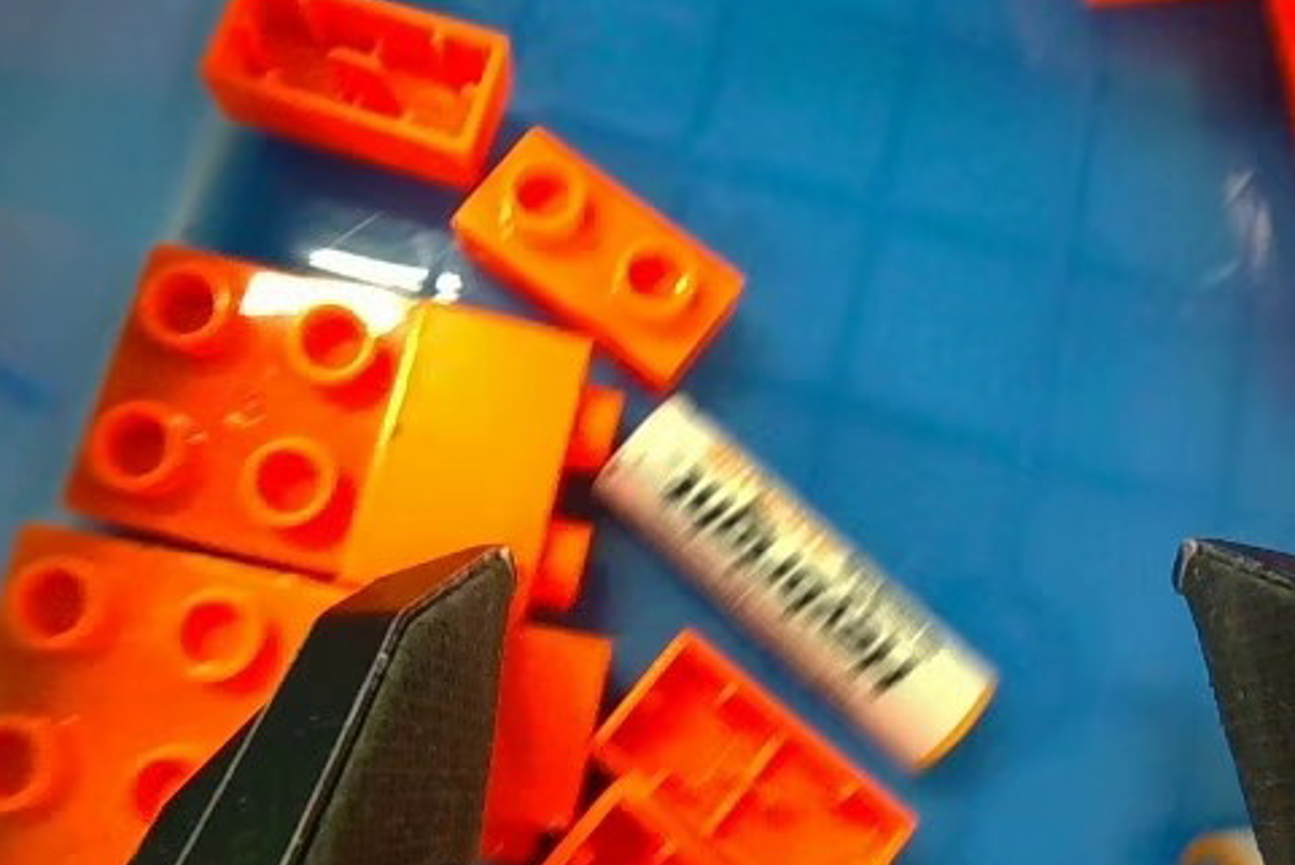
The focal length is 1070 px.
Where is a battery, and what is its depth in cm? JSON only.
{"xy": [792, 578], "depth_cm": 11.7}
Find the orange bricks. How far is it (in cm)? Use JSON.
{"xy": [345, 389], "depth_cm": 11.2}
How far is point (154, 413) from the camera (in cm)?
10.7
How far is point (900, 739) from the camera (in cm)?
11.8
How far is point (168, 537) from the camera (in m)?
0.108
